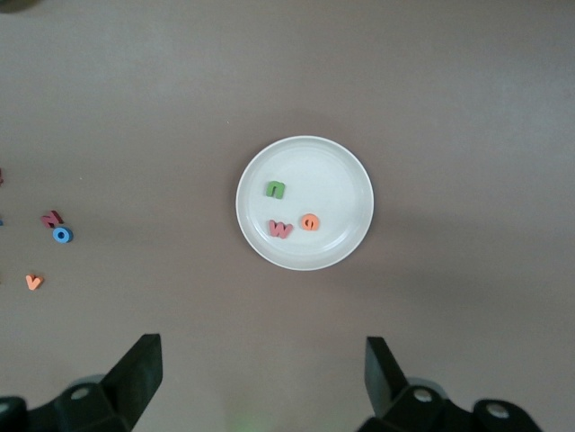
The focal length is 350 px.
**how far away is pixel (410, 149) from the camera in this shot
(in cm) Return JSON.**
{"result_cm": 50.2}

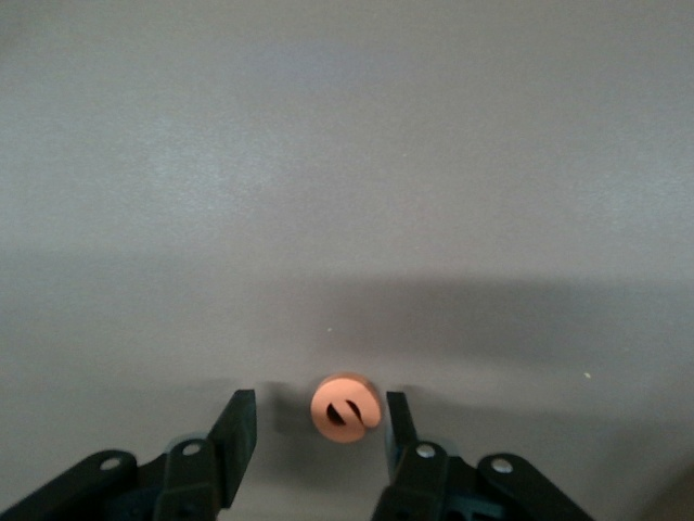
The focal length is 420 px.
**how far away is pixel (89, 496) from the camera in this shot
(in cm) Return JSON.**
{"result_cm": 9.7}

